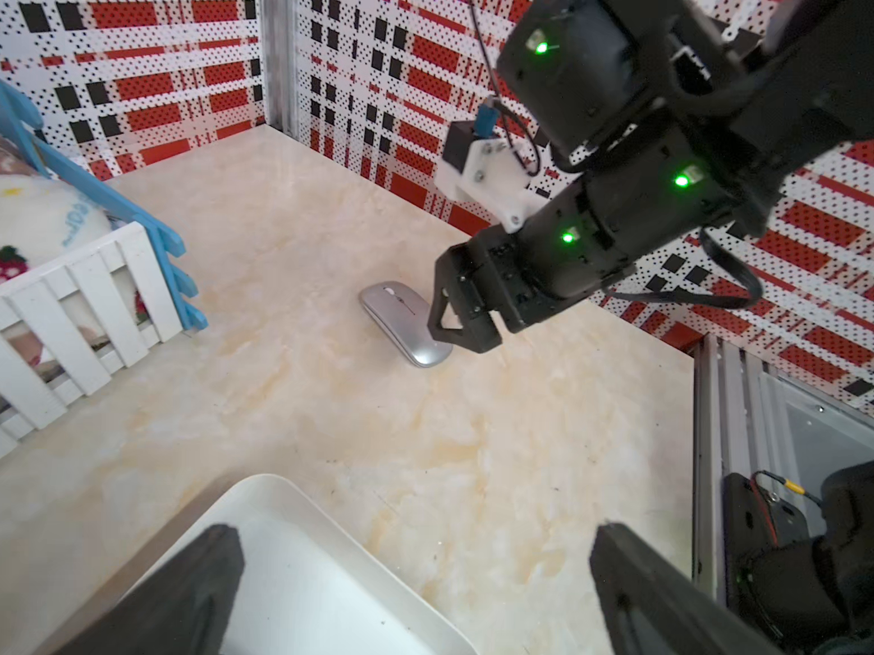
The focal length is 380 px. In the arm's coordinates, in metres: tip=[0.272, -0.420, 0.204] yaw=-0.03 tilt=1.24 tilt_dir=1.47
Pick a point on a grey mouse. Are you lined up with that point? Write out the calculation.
Grey mouse: at (397, 307)
Spot straight below the gripper: (348, 648)
Offset right in the picture: about 0.019 m
Offset up in the picture: about 0.256 m
Picture right, in the arm's axes = (cos(yaw), sin(yaw)) = (cos(-0.03), sin(-0.03)) = (1.000, -0.030)
Picture up, in the arm's axes = (-sin(yaw), cos(yaw)) = (0.030, 1.000)
Move = offset right * picture right + offset up * picture up = 0.019 * (1.000, -0.030) + 0.256 * (0.030, 1.000) = (0.027, 0.255) m
Target = tip + move = (0.272, -0.420) + (0.027, 0.255) = (0.299, -0.165) m
Length of the move = sqrt(0.027^2 + 0.255^2) = 0.256 m
Lined up (within 0.02 m)? 0.256 >= 0.02, so no
